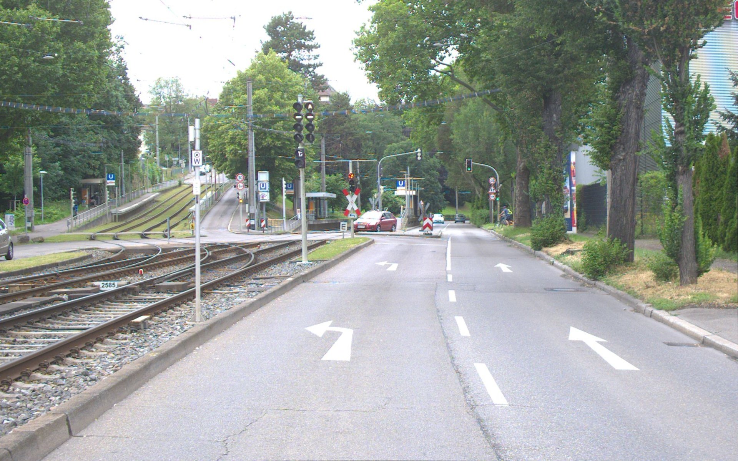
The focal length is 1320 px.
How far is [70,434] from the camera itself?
27.5 ft

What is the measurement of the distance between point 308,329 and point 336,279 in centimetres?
1274

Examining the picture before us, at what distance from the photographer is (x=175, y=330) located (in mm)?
16818

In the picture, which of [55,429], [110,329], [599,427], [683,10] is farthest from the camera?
[683,10]

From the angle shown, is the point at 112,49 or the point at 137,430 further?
the point at 112,49

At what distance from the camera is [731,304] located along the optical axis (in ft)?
64.8

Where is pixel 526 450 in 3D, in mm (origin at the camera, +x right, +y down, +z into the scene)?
(1066, 1485, 8760)

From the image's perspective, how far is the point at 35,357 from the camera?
48.5ft

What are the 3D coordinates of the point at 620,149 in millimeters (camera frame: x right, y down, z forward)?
(5460, -1635, 28322)

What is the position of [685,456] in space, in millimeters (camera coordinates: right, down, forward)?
(2081, 1496, 8606)

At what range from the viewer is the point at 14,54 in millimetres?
70506

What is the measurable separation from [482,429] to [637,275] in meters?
18.4

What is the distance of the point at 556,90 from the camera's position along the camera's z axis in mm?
45305

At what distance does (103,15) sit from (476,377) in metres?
69.7

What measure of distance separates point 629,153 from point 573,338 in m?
11.8

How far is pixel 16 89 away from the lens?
233ft

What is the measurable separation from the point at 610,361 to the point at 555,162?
3210cm

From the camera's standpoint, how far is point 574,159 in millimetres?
55124

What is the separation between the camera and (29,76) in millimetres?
71275

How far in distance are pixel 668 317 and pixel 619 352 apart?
178 inches

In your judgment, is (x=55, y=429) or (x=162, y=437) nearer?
(x=55, y=429)

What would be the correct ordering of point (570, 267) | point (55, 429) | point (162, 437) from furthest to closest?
point (570, 267), point (162, 437), point (55, 429)

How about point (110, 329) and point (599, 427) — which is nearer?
point (599, 427)
